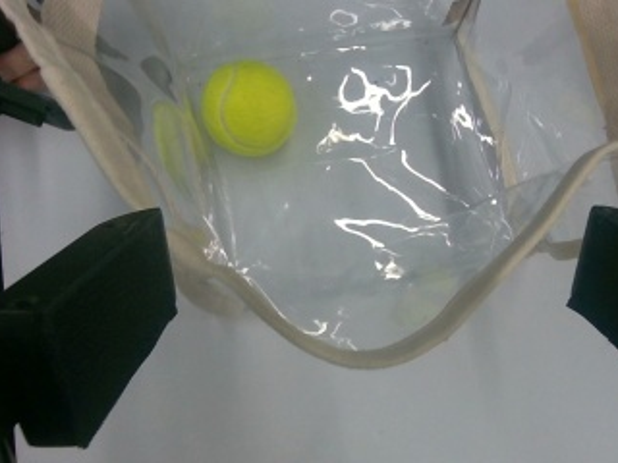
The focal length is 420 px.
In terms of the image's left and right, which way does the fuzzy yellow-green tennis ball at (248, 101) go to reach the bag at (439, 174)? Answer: Right.
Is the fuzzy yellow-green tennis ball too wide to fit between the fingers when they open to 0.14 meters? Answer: No.
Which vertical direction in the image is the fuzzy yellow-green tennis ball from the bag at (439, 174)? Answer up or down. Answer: Up.
